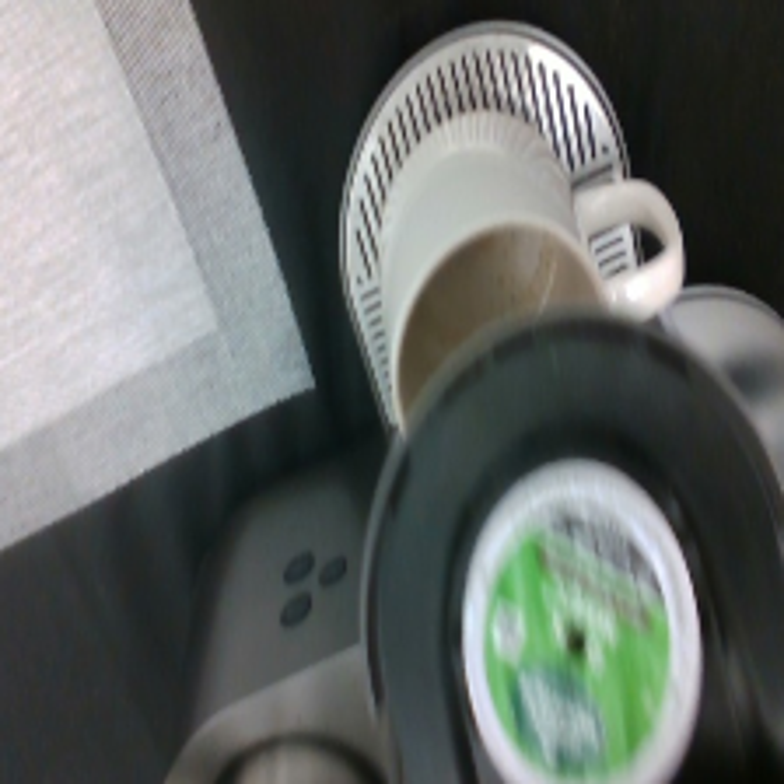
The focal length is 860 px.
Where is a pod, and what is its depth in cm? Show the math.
Location: (586, 621)
Edges: (463, 623), (698, 623)
Span in pixels = 698 - 463 = 235 px
Actual span ~ 4.9 cm
Distance = focal length * actual span / span in pixels = 860 * 4.9 / 235 = 17.9 cm
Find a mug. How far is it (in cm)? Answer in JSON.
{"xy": [505, 246], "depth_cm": 43.8}
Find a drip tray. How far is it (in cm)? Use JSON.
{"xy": [505, 78], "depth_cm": 41.3}
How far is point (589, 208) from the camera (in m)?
0.412
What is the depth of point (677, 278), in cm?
36.9
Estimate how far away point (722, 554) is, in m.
0.205
